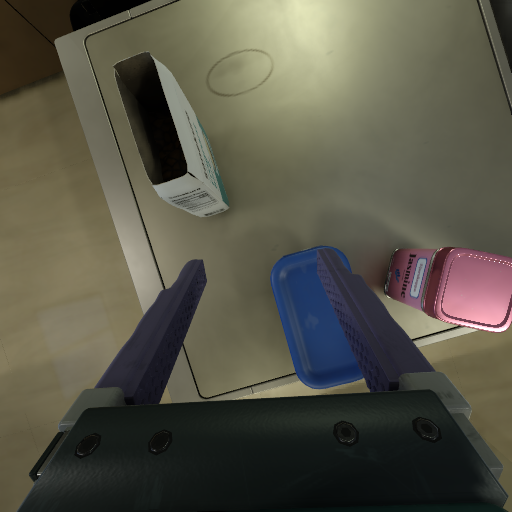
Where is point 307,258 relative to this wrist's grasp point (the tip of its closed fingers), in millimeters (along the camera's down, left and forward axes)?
(-3, -59, 140)

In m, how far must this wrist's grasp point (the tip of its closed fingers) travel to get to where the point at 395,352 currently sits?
0.100

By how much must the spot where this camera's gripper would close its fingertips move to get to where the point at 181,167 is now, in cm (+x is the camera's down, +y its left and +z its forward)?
(-9.8, 8.0, 9.8)

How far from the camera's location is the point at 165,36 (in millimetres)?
377

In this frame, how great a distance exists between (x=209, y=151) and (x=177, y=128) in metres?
0.126

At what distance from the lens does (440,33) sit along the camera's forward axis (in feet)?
1.162

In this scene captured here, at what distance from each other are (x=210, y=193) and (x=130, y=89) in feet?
0.397

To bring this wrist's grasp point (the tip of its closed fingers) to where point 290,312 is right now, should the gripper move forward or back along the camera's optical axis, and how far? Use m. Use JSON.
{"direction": "forward", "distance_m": 0.145}

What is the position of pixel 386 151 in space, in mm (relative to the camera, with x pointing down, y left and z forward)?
(-148, -185, 364)

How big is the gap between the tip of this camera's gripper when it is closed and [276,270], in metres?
0.145

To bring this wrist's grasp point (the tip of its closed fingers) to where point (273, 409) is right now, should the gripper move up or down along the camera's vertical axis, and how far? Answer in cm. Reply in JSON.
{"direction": "down", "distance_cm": 2.7}

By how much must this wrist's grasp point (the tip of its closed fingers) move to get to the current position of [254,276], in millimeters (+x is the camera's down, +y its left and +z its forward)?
(24, 5, 213)

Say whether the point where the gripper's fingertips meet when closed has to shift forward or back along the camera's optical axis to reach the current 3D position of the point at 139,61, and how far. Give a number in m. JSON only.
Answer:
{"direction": "forward", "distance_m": 0.047}

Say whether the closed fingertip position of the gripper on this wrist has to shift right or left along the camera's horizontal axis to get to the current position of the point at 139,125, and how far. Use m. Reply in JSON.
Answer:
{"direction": "left", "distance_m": 0.115}

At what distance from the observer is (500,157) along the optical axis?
1.164ft

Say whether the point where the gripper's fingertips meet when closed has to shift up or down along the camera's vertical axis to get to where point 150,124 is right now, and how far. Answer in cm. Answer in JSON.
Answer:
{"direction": "up", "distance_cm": 15.0}

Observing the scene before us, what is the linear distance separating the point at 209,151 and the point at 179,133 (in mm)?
126

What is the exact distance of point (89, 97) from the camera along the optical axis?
385 millimetres

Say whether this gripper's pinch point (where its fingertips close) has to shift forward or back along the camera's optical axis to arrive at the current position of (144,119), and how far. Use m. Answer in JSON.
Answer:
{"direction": "forward", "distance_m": 0.098}

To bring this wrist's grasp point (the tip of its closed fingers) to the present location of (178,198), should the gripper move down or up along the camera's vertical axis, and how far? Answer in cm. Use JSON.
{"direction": "up", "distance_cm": 6.2}
